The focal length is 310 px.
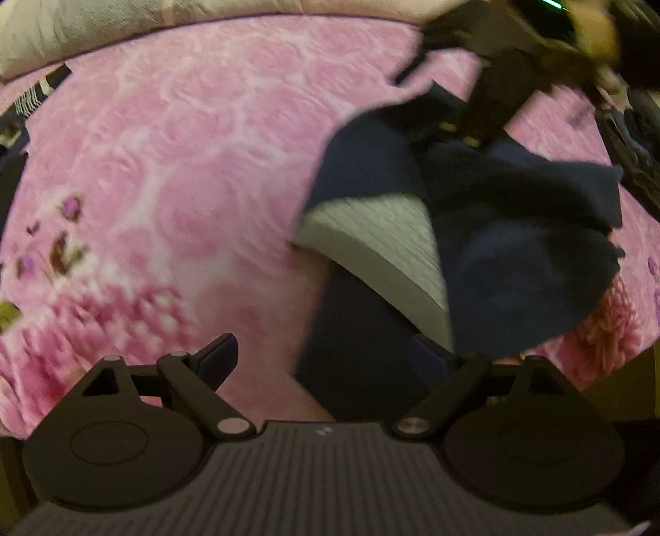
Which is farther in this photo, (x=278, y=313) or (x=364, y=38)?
(x=364, y=38)

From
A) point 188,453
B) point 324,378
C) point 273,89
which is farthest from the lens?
point 273,89

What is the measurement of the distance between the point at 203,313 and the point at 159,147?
204mm

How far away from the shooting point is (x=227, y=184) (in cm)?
30.0

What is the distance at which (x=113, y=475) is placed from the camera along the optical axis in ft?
0.14

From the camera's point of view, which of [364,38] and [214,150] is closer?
[214,150]

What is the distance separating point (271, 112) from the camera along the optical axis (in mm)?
337

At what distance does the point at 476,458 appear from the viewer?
51 mm

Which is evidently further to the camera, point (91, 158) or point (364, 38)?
point (364, 38)

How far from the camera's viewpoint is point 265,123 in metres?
0.33

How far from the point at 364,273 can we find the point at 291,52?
377 millimetres

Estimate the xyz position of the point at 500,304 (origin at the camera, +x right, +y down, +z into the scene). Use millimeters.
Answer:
(162, 27, 268)

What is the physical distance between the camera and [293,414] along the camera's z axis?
0.24 metres

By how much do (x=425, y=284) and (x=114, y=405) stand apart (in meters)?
0.22

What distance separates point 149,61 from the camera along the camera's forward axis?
384 millimetres

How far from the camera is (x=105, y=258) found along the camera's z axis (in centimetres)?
26.5

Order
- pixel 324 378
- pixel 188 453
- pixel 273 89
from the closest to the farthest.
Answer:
pixel 188 453 < pixel 324 378 < pixel 273 89

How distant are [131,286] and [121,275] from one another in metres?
0.02

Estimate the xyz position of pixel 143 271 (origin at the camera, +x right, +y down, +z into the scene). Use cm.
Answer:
(-17.4, -0.5, 26.6)

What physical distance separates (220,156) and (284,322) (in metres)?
0.19

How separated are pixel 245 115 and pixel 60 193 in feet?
0.83

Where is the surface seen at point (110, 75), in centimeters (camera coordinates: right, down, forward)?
(-37.3, -34.4, 36.9)

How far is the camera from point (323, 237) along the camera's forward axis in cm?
25.9
